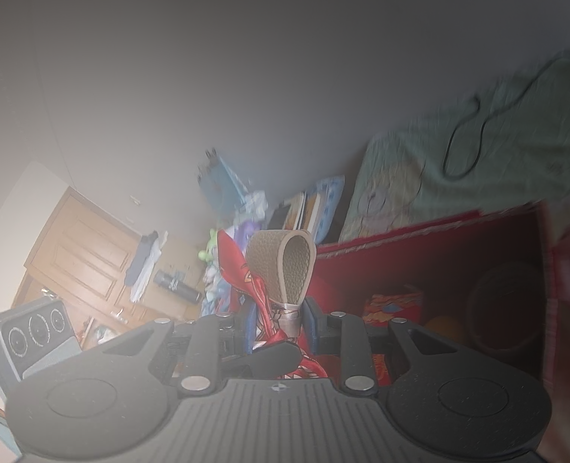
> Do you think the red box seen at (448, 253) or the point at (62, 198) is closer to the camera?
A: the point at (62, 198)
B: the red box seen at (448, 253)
B
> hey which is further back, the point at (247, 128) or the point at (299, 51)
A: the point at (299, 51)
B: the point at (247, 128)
B
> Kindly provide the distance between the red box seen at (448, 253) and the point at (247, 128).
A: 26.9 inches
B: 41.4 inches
A
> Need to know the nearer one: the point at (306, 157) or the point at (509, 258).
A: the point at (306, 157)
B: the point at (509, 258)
B
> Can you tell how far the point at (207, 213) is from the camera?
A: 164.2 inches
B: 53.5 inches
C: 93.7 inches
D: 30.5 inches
B
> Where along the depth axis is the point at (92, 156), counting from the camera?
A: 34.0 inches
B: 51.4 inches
B
